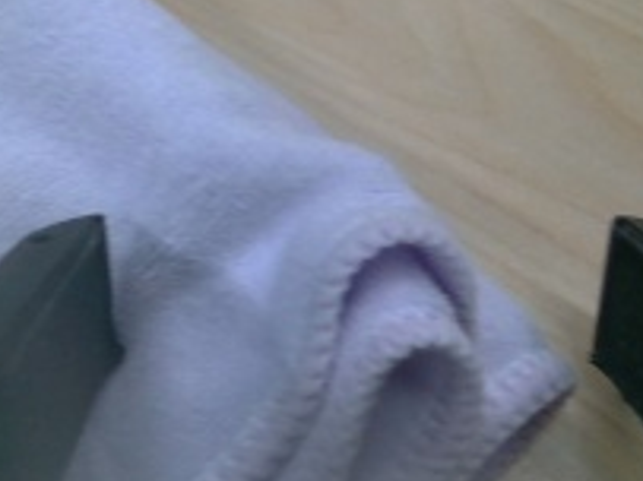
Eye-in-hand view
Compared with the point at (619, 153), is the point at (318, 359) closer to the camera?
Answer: Yes.
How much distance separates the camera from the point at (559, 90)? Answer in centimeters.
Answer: 13.7
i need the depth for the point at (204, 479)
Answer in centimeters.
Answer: 8.7
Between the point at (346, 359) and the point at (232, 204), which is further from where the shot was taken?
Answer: point at (232, 204)
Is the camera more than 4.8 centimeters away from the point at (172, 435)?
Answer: Yes.
